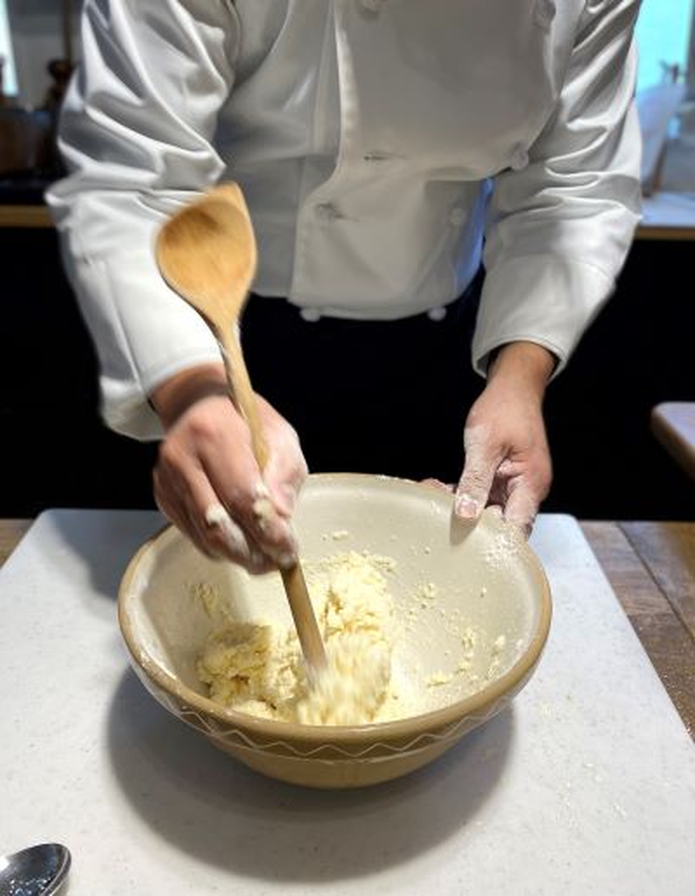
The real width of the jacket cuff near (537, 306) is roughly 0.127m.
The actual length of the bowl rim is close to 0.239m.
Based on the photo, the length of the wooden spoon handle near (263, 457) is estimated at 0.230m.
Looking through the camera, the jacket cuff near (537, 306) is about 1.107m away.
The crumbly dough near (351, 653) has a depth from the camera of 0.897m.
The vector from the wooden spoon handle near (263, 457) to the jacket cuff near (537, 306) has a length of 0.356m.
